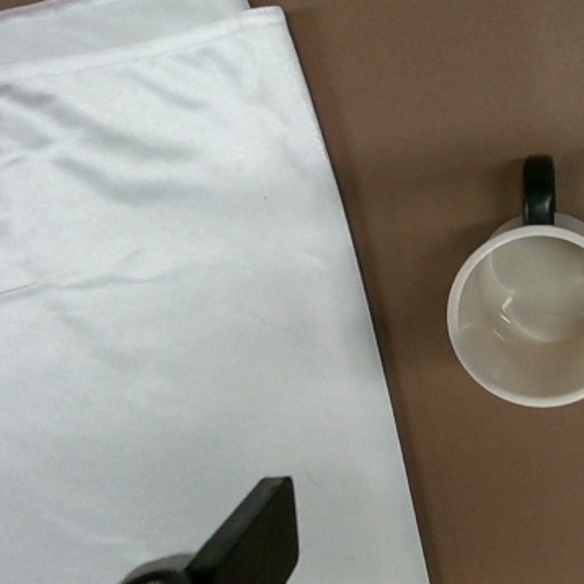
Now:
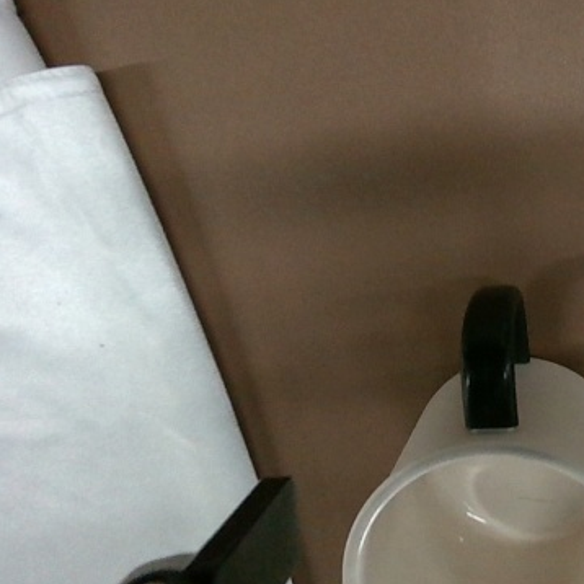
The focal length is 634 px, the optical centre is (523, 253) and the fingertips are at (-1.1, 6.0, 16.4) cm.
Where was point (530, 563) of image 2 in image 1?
[549, 350]
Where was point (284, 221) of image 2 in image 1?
[396, 115]
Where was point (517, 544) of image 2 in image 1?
[539, 343]
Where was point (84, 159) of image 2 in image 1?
[270, 68]
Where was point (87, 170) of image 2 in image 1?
[272, 75]
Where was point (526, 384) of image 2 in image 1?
[557, 218]
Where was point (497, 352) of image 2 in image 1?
[543, 185]
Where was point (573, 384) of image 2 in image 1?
out of view
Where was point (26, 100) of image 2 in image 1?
[242, 27]
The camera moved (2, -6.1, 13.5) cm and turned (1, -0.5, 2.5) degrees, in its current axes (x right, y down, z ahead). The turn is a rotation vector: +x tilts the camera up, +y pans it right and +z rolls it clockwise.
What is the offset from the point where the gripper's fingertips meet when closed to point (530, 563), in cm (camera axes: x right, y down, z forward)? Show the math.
In image 1: (549, 350)
Lens distortion: small
Corrected for the turn = (549, 350) rotated by (-1, 0.5, -2.5) degrees = (559, 360)
Disparity in y = 360 - 563 = -203 px
Pixels from centre = 360 - 253 = 107 px
Depth = (focal length * move down - pixels from centre * move ahead) / disparity = (634 * (-6.1) - 107 * 13.5) / (-203) = (-3867.4 - 1444.5) / (-203) = -5311.9 / (-203) = 26.2 cm
Right of the camera = (x - centre x) * depth / focal length = (530 - 523) * 26.2 / 634 = 0.3 cm
Down from the camera = (y - centre y) * depth / focal length = (563 - 253) * 26.2 / 634 = 12.8 cm
Offset = (right, down, depth) - fingertips = (0.3, 12.8, 26.2) - (-1.1, 6.0, 16.4) = (1.4, 6.8, 9.8) cm
Between the fingers? no
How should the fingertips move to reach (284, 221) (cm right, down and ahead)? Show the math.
In image 1: (396, 115)
Lens distortion: small
Corrected for the turn = (396, 115) rotated by (-1, 0.5, -2.5) degrees = (397, 132)
Disparity in x = 397 - 284 = 113 px
Pixels from centre = 397 - 523 = -126 px
Depth = (focal length * move right - pixels from centre * move ahead) / disparity = (634 * 2 - (-126) * 13.5) / 113 = (1268 - (-1701)) / 113 = 2969 / 113 = 26.3 cm
Right of the camera = (x - centre x) * depth / focal length = (284 - 523) * 26.3 / 634 = -9.9 cm
Down from the camera = (y - centre y) * depth / focal length = (221 - 253) * 26.3 / 634 = -1.3 cm
Offset = (right, down, depth) - fingertips = (-9.9, -1.3, 26.3) - (-1.1, 6.0, 16.4) = (-8.8, -7.3, 9.9) cm
Between the fingers? no
